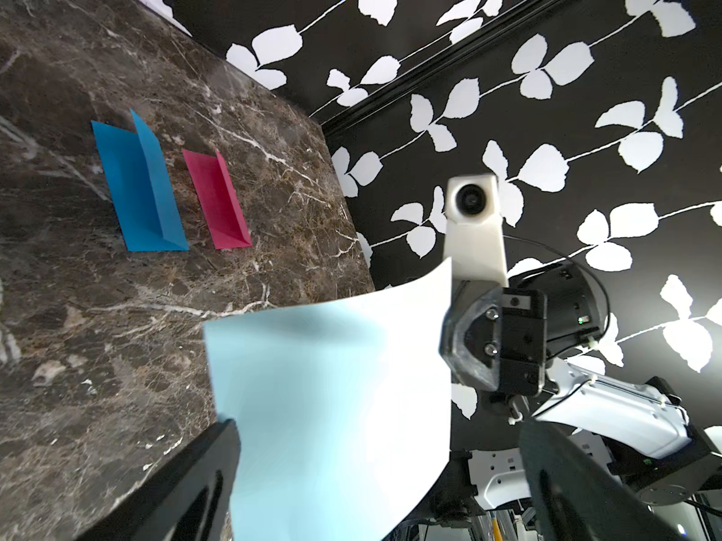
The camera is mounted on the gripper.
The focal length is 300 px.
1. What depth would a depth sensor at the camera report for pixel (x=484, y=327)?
Approximately 6.9 inches.
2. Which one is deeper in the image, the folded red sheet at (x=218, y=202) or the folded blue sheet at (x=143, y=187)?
The folded red sheet.
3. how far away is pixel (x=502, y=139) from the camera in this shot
Approximately 27.8 inches.
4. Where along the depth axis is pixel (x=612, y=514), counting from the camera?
Approximately 2.5 inches.
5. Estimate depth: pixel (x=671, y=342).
Approximately 24.3 inches.
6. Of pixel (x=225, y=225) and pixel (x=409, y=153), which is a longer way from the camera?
Pixel (x=409, y=153).
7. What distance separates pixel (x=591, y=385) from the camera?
Approximately 12.1 inches.
